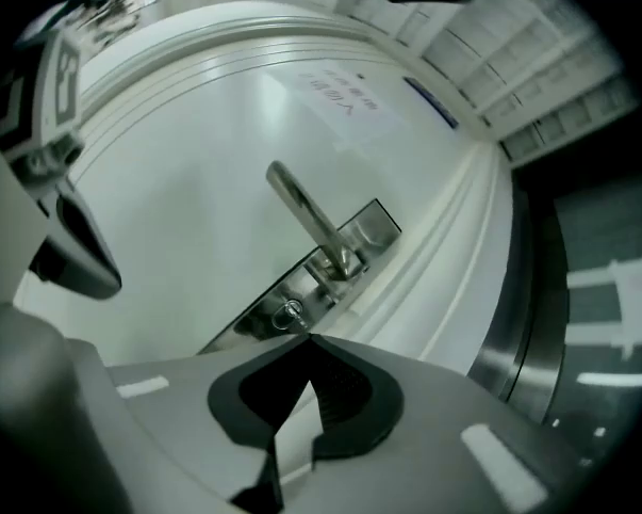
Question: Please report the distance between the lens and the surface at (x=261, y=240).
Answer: Estimated at 192 mm.

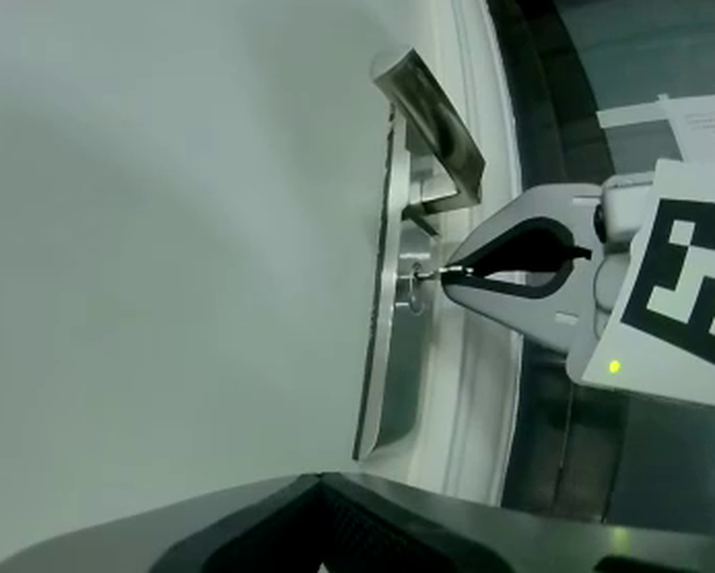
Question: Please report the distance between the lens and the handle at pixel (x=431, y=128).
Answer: Estimated at 170 mm.

